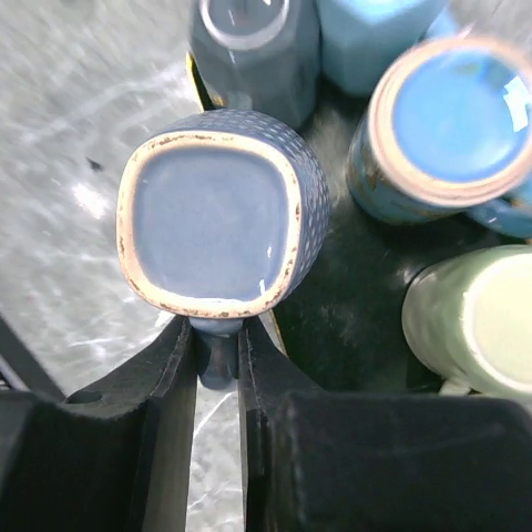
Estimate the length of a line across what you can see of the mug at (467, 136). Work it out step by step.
Physical size ≈ 8.3 cm
Endpoints: (459, 212), (479, 37)
Size in the image = √((479 − 459)² + (212 − 37)²) = 176 px
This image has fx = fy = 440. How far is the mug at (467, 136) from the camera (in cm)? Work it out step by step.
Depth = focal length × physical size ÷ size in the image = 440 × 8.3 ÷ 176 = 20.8 cm
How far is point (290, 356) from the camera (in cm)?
32.4
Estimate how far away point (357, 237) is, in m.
0.327
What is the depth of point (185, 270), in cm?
10.3
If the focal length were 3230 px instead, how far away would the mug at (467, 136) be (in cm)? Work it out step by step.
Depth = focal length × physical size ÷ size in the image = 3230 × 8.3 ÷ 176 = 152.3 cm
